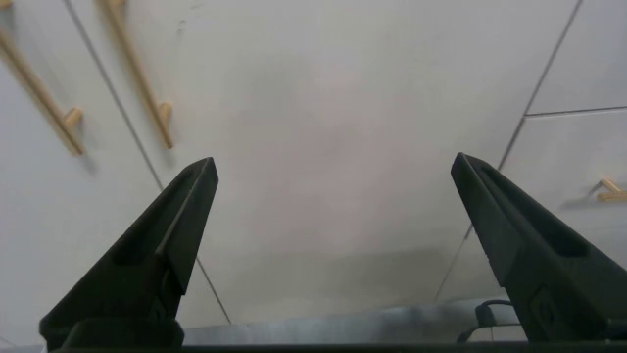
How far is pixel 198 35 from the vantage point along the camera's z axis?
0.238 metres

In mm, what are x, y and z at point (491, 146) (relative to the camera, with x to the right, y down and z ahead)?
(202, -38, 359)

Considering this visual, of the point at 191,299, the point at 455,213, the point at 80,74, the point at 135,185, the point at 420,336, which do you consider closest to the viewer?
the point at 80,74

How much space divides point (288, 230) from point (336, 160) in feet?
0.441

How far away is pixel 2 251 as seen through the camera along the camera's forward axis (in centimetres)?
38.7

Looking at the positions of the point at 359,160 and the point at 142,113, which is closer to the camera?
the point at 142,113

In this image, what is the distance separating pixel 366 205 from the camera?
409 mm

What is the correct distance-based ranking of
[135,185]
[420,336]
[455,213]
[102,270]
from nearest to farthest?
[102,270] < [135,185] < [455,213] < [420,336]

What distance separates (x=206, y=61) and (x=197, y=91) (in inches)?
1.16

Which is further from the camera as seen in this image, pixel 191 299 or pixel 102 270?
pixel 191 299

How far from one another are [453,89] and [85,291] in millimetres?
313

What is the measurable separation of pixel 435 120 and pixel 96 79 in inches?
12.05

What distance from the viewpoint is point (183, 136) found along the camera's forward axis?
30.1 cm

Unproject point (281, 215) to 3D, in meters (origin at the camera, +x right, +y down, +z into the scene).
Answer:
(-0.039, 0.044, 0.404)

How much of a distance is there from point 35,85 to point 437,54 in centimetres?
32.4

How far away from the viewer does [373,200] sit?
404 mm

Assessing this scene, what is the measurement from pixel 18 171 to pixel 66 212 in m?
0.066

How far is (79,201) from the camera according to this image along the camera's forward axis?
13.57 inches

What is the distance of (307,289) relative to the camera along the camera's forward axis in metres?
0.564

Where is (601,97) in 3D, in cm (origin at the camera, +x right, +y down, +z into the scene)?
(29.9, -8.5, 32.8)

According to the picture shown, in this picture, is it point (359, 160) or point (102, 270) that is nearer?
point (102, 270)

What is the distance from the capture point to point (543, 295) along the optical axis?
0.268 feet

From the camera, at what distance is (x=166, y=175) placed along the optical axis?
13.13 inches
